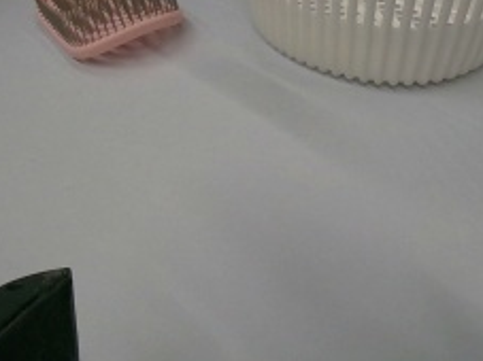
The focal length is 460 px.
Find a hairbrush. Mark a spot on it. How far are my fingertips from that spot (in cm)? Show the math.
Where the fingertips would meet: pixel (291, 275), depth ≈ 11.2 cm
Hairbrush: pixel (94, 22), depth ≈ 26.4 cm
Forward = object depth - fingertip depth = 26.4 - 11.2 = 15.2 cm
Right of the fingertips ≈ -10.0 cm
Down from the fingertips ≈ -13.6 cm
Distance = √(forward² + right² + down²) = √(15.2² + (-10.0)² + (-13.6)²) = 22.7 cm
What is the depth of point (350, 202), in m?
0.183
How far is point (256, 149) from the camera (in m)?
0.206
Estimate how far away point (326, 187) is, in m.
0.189
